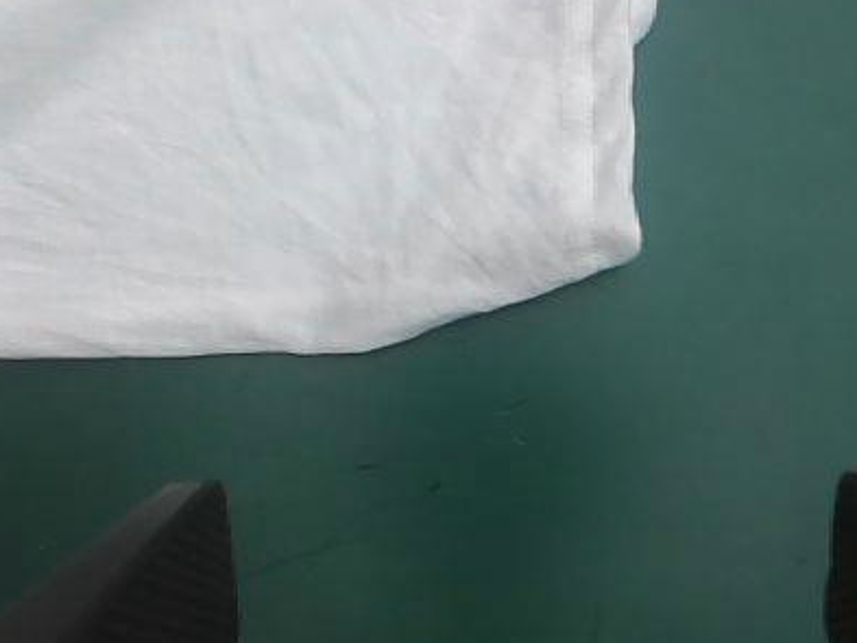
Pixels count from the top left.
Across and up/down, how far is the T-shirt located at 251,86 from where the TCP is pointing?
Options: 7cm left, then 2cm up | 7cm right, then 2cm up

7cm left, then 2cm up

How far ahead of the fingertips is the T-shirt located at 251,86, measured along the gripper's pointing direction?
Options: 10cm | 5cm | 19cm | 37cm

19cm

